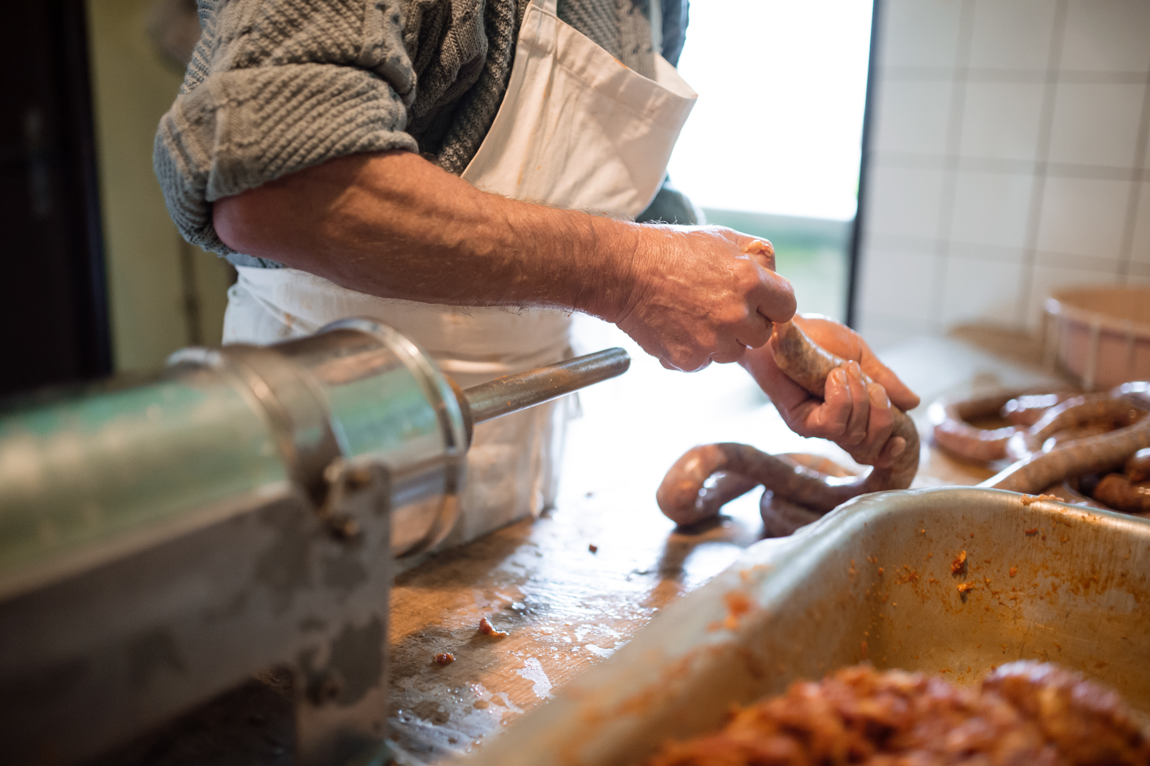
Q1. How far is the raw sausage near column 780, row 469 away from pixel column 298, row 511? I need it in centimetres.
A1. 39.9 centimetres.

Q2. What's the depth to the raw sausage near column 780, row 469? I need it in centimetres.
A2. 74.7 centimetres.

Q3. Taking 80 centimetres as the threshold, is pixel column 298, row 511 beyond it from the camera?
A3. No.

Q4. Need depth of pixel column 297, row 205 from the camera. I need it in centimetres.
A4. 55.7 centimetres.

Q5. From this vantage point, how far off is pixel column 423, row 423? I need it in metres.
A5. 0.471 metres.

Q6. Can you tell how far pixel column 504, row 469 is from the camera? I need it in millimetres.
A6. 778 millimetres.

